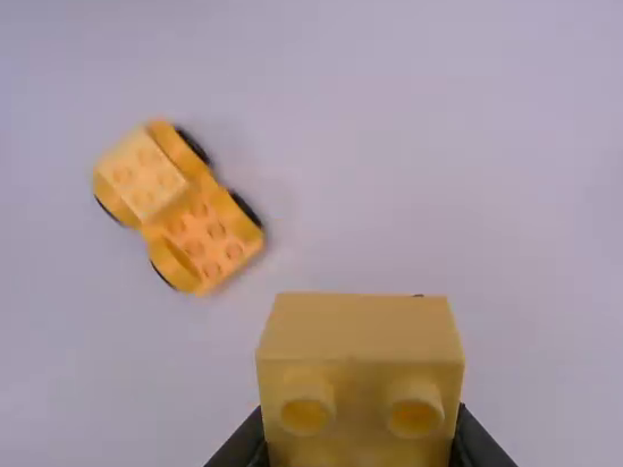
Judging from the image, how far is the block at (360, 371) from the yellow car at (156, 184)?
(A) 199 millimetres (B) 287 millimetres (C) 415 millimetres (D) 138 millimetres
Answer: (A)
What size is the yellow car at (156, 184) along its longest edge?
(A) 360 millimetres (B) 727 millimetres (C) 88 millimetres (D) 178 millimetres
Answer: (C)
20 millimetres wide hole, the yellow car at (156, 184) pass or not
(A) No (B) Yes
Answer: (A)
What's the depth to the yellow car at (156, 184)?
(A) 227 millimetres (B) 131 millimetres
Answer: (A)
